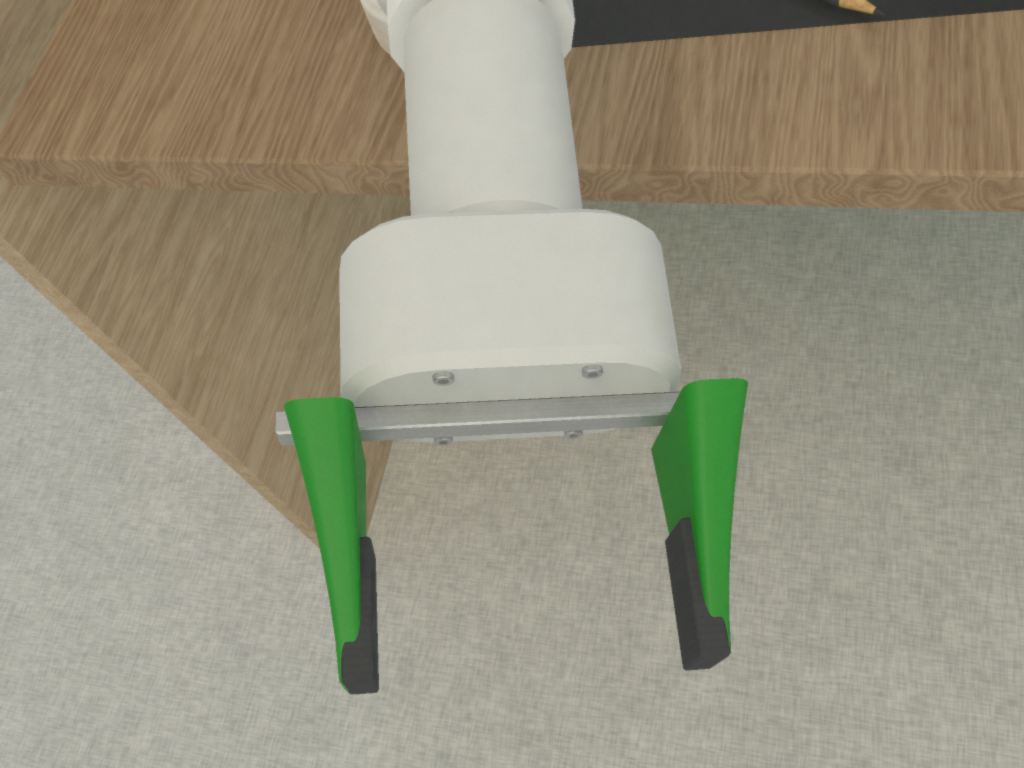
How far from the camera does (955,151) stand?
1.562ft

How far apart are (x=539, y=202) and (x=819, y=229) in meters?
1.217

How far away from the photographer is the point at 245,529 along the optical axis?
4.430 feet

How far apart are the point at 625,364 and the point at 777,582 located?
100.3 cm

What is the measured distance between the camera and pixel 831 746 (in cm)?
107.6

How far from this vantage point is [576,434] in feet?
0.885

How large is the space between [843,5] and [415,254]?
0.384m

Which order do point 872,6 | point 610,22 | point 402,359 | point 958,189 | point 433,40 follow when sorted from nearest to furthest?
point 402,359
point 433,40
point 958,189
point 872,6
point 610,22

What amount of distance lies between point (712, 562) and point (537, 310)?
68 mm

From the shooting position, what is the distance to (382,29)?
564 mm

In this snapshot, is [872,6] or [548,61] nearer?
[548,61]

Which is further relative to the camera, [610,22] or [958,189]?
[610,22]

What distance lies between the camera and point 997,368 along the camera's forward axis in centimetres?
123.7

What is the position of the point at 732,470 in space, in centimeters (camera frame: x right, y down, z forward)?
(4.9, 1.9, 22.9)

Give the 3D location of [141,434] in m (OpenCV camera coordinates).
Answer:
(-0.527, 0.072, 1.461)

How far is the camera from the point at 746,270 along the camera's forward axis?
4.522 feet

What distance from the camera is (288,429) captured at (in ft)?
0.788

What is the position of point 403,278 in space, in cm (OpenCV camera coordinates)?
(-2.5, -2.4, 23.5)

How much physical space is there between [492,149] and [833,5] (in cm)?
35.3

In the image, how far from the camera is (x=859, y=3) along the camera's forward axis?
52.1cm

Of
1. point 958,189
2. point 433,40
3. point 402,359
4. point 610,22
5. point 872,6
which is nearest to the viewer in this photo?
point 402,359

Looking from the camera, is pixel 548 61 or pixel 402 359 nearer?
pixel 402 359

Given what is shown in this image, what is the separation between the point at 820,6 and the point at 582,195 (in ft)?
0.519
